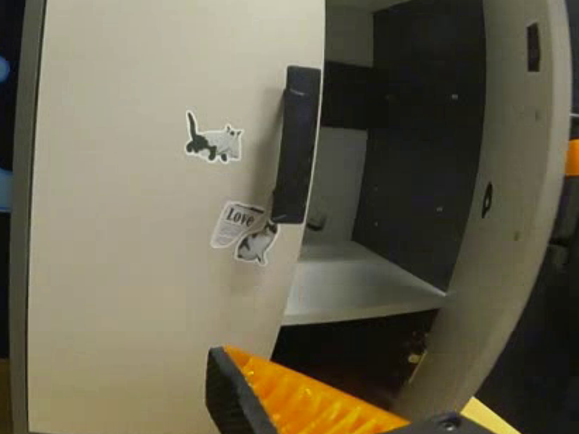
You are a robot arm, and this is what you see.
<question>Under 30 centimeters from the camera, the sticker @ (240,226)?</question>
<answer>no</answer>
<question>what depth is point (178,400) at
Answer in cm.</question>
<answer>48 centimeters</answer>
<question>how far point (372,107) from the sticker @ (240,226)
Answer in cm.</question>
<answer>45 centimeters</answer>
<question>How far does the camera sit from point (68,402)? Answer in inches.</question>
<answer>17 inches</answer>
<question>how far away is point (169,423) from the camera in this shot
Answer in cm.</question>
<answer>49 centimeters</answer>
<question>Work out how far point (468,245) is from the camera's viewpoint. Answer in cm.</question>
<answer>56 centimeters</answer>
